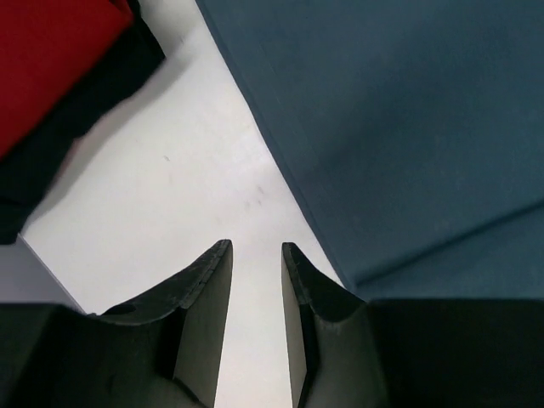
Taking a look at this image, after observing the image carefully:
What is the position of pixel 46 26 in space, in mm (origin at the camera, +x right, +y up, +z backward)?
(-118, 97, -174)

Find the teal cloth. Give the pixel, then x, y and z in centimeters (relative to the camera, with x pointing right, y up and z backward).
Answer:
[408, 127], at (9.1, 5.3, -21.6)

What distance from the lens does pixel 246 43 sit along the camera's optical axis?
0.23 meters

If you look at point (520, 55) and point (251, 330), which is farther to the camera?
point (251, 330)

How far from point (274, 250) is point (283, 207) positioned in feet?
0.12

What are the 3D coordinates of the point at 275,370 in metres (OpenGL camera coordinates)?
(0.007, -0.153, -0.313)

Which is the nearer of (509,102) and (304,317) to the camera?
(304,317)

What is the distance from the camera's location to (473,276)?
236 mm

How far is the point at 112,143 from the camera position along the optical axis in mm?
277

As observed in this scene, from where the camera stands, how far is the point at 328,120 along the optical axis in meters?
0.23

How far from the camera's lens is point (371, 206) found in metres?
0.24

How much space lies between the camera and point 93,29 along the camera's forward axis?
176mm

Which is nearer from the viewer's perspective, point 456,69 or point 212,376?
point 212,376

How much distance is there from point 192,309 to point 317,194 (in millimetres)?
181

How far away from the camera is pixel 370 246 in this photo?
24.8 centimetres

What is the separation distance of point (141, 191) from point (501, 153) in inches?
10.58

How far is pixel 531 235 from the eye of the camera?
0.22 m

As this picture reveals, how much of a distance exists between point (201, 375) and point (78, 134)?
0.21m
